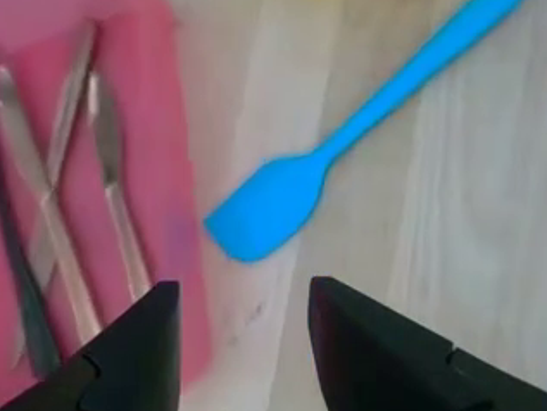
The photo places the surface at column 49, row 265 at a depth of 12.6 inches.
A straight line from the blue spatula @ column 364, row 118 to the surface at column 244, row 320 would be 4.7 inches long.
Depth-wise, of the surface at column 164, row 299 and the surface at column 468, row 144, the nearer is the surface at column 164, row 299.
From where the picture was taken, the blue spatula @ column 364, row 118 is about 11.6 inches away.
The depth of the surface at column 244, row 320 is 11.4 inches.
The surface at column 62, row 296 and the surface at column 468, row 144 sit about 9.2 inches from each other.
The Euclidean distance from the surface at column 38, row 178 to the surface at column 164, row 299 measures 10.6 inches.
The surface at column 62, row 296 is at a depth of 12.4 inches.
